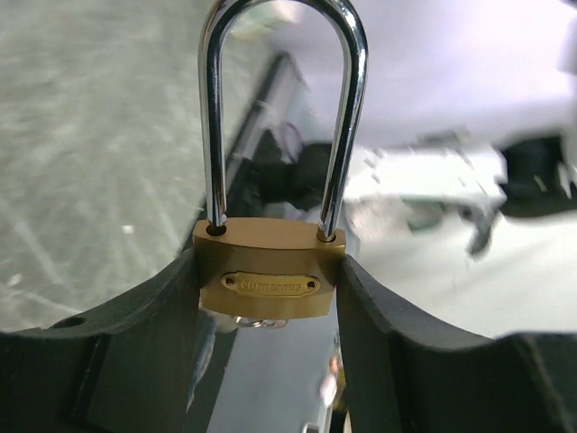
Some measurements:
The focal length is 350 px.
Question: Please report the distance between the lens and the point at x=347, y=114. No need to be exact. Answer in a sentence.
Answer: Along the camera's viewing axis, the point at x=347, y=114 is 11 cm out.

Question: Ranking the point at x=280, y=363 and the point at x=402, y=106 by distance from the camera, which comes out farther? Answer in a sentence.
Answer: Of the point at x=280, y=363 and the point at x=402, y=106, the one farther from the camera is the point at x=402, y=106.

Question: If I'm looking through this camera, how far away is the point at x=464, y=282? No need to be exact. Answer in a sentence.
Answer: In this image, the depth of the point at x=464, y=282 is roughly 142 cm.

